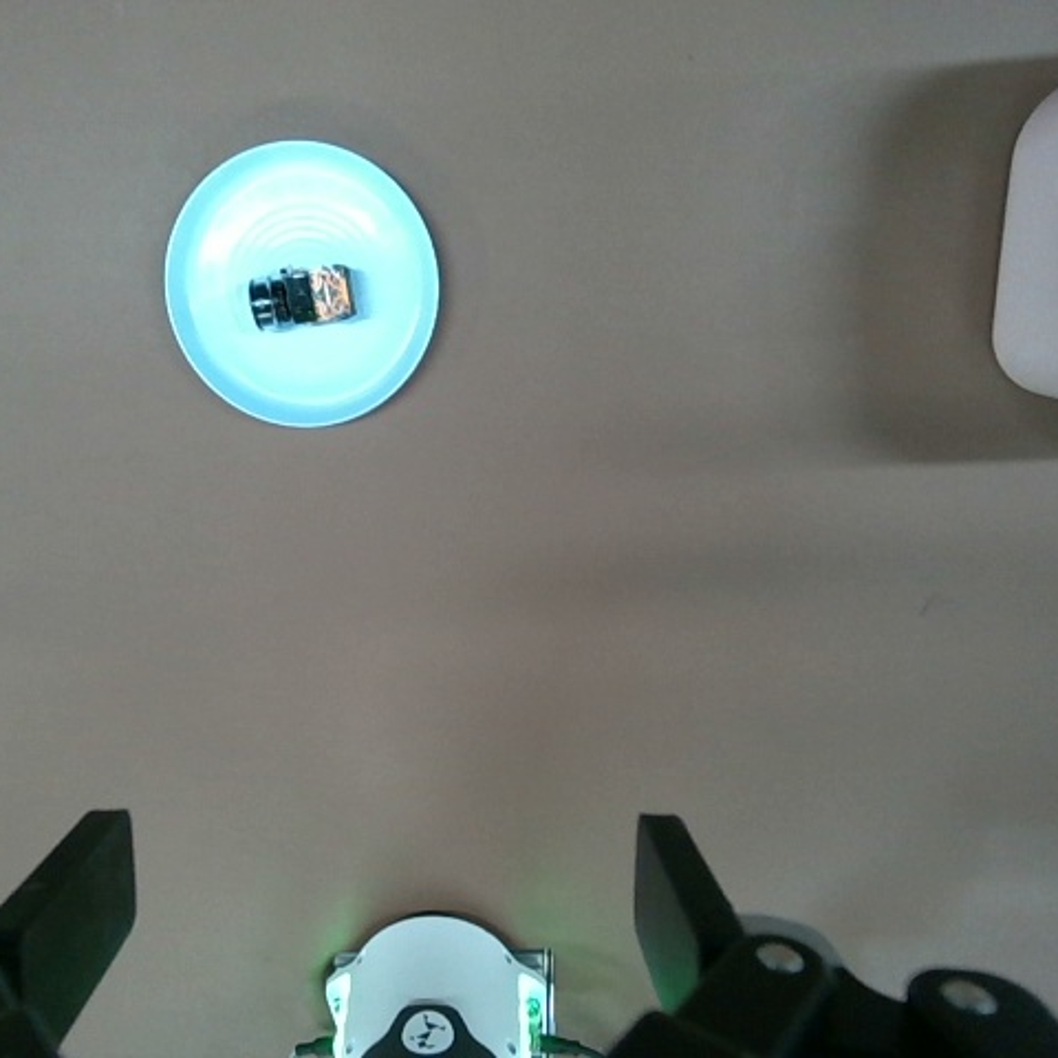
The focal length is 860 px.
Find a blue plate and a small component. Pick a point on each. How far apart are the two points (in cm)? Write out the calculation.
Blue plate: pixel (296, 203), depth ≈ 56.5 cm
Small component: pixel (296, 296), depth ≈ 56.0 cm
Offset across the image ≈ 6.3 cm
Depth offset = 56.5 − 56.0 = 0.5 cm
Distance = √(offset across the image² + depth offset²) = √(6.3² + 0.5²) = 6.3 cm
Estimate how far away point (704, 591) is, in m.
0.635
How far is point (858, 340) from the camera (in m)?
0.583
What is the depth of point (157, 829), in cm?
70.9
